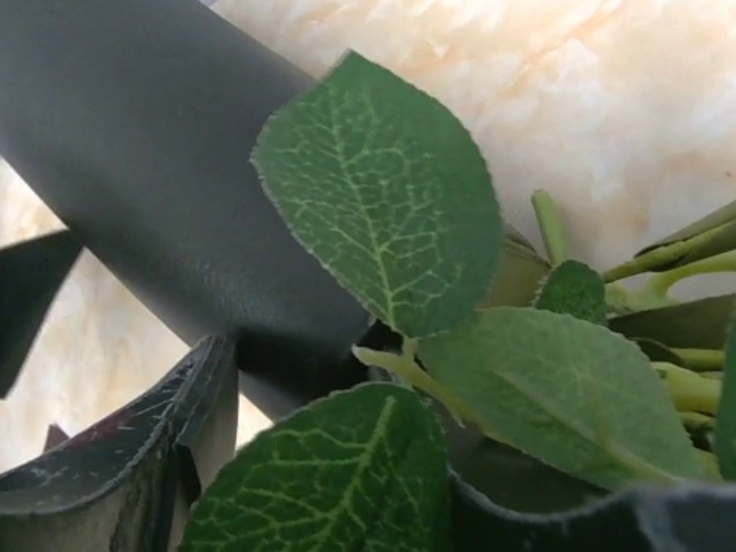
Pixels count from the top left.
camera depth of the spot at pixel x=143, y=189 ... 14.7 cm
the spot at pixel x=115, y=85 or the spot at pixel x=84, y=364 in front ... the spot at pixel x=115, y=85
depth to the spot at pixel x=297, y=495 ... 7.0 cm
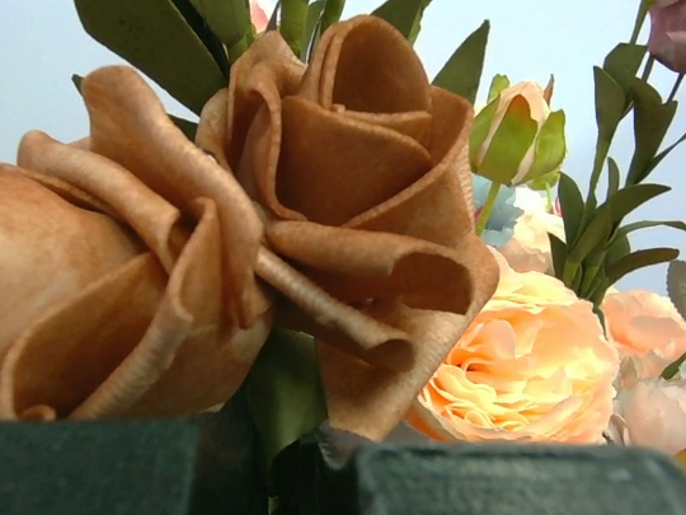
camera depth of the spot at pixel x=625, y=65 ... 21.0 cm
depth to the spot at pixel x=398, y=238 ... 6.7 cm
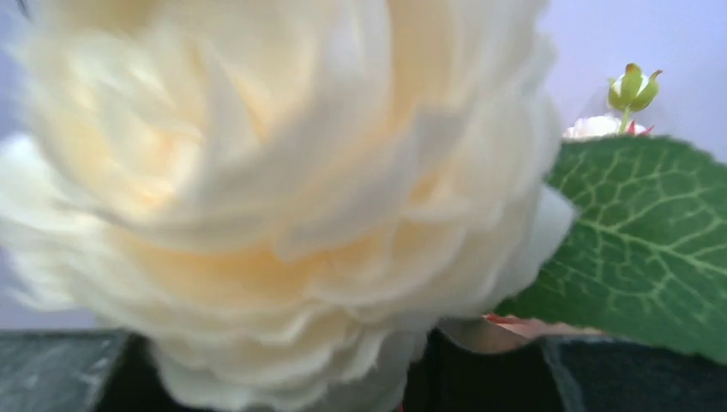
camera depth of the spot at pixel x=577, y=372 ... 3.2 cm
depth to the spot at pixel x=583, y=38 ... 26.6 cm
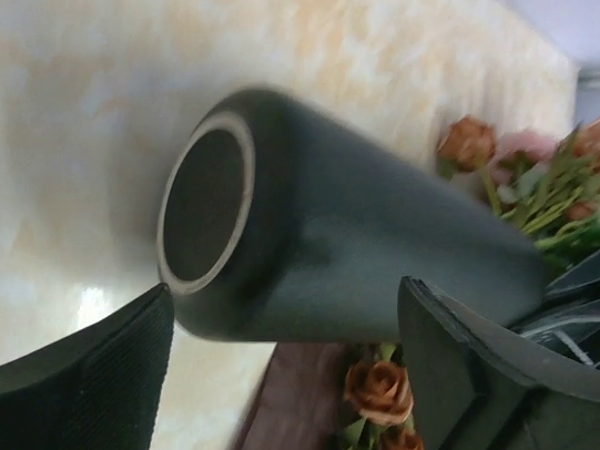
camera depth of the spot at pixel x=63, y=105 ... 18.0 cm
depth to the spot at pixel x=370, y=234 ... 17.1 cm
